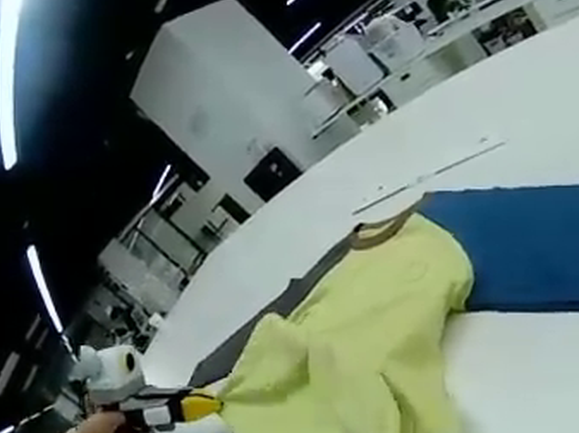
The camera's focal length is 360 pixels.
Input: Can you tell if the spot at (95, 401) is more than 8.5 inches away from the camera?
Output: Yes.
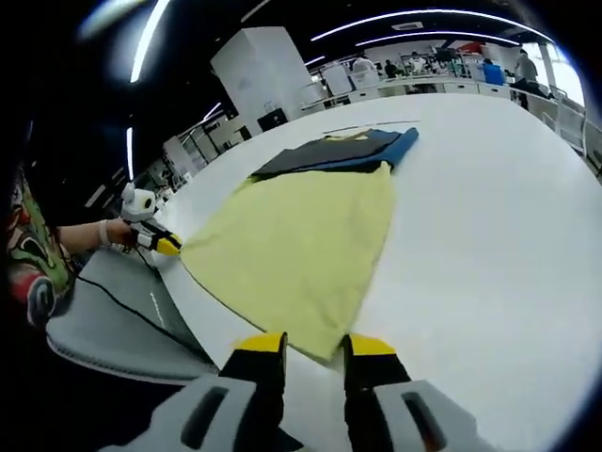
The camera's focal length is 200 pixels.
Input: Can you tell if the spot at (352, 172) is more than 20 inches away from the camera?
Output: No.
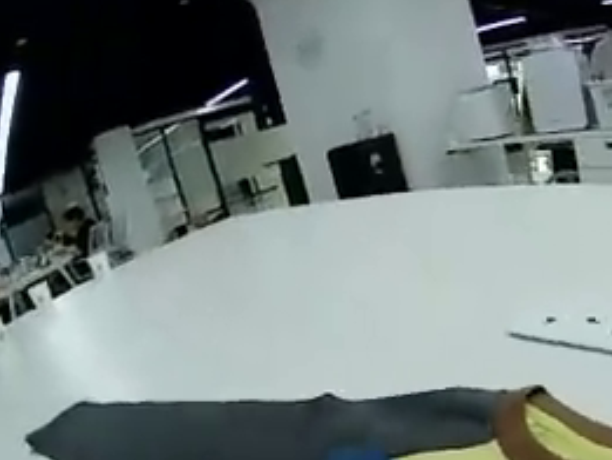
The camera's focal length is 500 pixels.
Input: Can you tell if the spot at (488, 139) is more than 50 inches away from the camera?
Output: Yes.
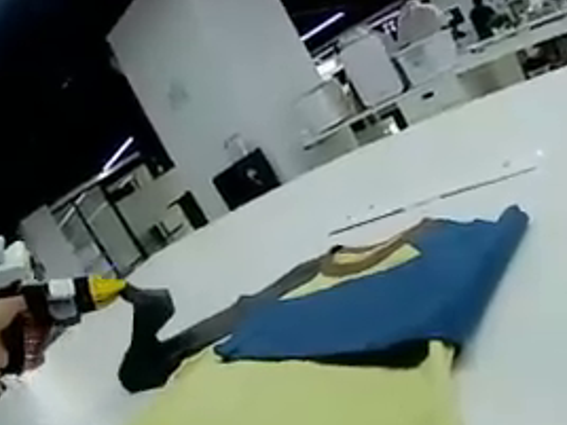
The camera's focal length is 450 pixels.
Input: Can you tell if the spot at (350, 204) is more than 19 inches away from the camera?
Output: Yes.
